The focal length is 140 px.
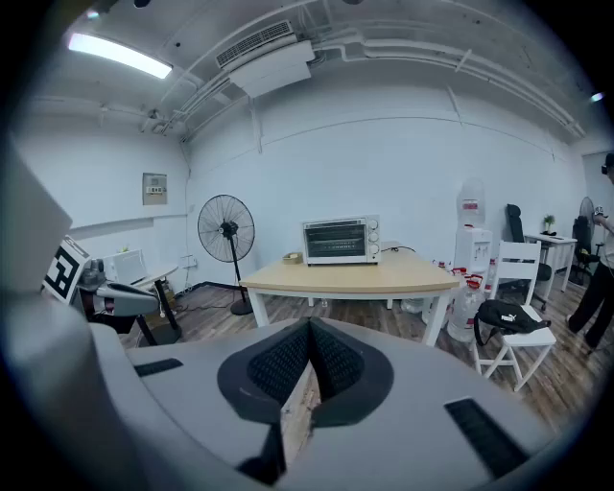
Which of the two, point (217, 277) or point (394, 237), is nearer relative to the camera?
point (394, 237)

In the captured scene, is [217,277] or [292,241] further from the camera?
[217,277]

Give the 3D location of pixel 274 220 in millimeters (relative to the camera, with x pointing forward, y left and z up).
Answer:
(1834, 430, 327)

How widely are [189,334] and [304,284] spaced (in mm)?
1727

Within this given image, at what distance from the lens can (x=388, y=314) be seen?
4.409 feet

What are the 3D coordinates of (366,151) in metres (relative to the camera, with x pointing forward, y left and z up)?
(1.365, -0.646, 1.037)

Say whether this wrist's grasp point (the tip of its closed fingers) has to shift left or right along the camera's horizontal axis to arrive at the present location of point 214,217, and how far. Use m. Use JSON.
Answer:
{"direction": "left", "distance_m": 1.118}

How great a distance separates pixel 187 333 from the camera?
4.100ft

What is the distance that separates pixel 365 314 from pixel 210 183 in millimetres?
2995

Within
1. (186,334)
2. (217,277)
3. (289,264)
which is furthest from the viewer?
(217,277)

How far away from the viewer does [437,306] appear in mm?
460

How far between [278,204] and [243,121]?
156.4 centimetres

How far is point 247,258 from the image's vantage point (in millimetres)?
2081

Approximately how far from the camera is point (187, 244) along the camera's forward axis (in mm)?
2392

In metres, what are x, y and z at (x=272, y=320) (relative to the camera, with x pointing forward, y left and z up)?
(1.541, 0.406, -0.873)

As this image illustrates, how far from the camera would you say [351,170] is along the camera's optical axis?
57.17 inches

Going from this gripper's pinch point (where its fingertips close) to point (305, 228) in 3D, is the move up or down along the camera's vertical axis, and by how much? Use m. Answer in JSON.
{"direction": "up", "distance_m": 0.145}

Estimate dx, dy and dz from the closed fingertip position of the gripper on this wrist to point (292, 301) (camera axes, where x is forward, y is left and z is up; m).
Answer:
(1.817, 0.214, -0.727)

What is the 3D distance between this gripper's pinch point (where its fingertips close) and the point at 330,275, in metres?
0.589

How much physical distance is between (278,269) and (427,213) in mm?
1586

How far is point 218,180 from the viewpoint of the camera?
2040mm

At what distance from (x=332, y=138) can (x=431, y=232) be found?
153.0cm

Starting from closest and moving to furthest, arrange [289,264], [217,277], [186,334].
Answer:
[289,264]
[186,334]
[217,277]

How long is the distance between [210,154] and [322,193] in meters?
2.179

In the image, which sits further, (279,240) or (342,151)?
(279,240)

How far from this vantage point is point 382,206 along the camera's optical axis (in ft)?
4.653

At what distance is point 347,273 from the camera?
0.676 meters
